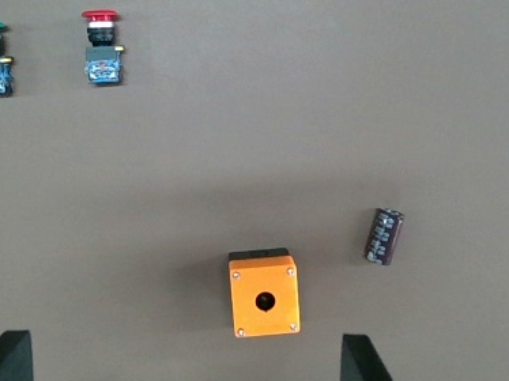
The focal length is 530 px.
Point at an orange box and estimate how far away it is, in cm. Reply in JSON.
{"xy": [264, 276], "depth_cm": 57.1}
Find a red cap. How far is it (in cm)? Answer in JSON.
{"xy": [101, 14], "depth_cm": 56.4}
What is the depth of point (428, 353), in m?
0.65
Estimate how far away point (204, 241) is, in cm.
62.8
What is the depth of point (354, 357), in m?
0.13
